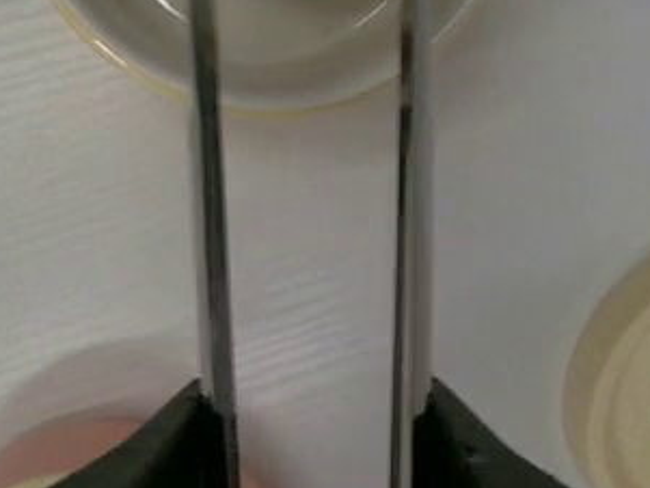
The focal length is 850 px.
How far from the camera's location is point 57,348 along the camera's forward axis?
0.261 m

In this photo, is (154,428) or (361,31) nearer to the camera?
(154,428)

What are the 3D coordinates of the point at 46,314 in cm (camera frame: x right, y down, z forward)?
(-8.5, 2.1, 25.7)

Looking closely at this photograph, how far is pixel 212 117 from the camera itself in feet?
0.798

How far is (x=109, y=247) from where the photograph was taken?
0.831 feet

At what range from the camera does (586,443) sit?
0.908ft

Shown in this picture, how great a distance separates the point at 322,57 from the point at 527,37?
0.072 metres

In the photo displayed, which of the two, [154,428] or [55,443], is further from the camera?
[55,443]

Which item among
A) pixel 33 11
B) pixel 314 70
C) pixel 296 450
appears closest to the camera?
pixel 314 70

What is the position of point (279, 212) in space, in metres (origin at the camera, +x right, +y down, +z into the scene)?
(-0.014, -0.009, 0.255)

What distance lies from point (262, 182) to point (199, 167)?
0.019 meters

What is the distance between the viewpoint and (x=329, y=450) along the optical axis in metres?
0.280

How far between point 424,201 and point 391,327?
0.137 feet

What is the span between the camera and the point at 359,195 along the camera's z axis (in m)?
0.256

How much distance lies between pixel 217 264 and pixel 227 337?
2.4cm

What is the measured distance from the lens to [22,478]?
232mm

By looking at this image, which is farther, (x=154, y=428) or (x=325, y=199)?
(x=325, y=199)

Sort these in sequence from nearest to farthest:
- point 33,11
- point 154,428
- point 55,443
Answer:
point 154,428
point 33,11
point 55,443

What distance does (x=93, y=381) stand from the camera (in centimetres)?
26.5

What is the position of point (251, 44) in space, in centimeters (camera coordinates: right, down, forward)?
(-1.9, -5.1, 22.0)

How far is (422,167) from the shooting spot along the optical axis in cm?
25.5

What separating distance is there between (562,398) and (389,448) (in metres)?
0.061
